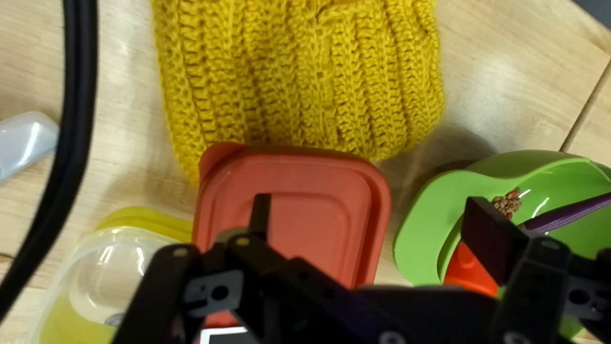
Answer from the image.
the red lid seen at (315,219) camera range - 21.4 cm
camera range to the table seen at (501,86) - 31.1 cm
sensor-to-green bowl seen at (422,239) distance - 25.7 cm
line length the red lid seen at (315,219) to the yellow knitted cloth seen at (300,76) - 9.2 cm
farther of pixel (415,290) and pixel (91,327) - Pixel (91,327)
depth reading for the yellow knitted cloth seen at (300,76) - 22.6 cm
